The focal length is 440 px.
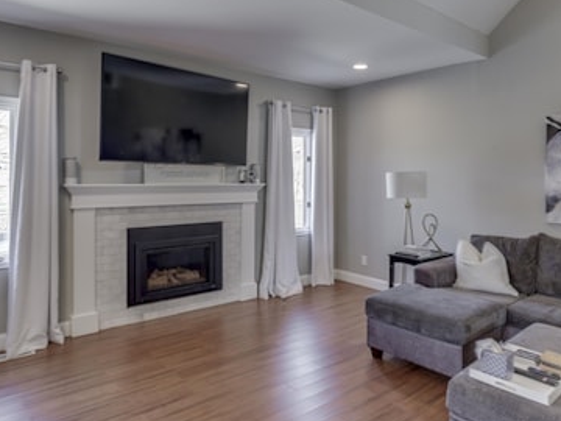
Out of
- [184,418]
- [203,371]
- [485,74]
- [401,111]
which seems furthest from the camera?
[401,111]

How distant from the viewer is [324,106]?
18.7 feet

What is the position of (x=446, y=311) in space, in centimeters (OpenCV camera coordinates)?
(116, 69, 306)

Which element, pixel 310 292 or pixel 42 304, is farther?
pixel 310 292

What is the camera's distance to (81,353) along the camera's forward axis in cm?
363

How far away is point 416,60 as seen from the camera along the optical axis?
14.2ft

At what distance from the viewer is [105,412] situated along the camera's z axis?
275 cm

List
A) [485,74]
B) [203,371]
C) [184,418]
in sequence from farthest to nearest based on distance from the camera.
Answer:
1. [485,74]
2. [203,371]
3. [184,418]

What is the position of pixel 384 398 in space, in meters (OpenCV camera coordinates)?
(0.67, 1.19, 2.86)

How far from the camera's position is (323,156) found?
5.57 meters

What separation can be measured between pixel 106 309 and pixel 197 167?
5.23ft

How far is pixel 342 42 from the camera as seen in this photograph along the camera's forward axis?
379 cm

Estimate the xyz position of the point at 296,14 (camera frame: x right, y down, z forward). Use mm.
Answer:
(127, -1432, 3171)

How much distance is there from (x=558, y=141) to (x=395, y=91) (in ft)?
6.42

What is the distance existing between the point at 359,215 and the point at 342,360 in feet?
8.42

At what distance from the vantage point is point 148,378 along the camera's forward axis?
10.5ft

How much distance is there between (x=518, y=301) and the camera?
3366 millimetres

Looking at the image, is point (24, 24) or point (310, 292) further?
point (310, 292)

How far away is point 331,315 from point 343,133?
2476 mm

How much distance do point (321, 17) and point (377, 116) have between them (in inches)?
92.0

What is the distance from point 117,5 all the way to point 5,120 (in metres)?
1.41

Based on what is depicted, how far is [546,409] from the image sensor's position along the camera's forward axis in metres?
1.81

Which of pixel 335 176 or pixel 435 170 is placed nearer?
pixel 435 170
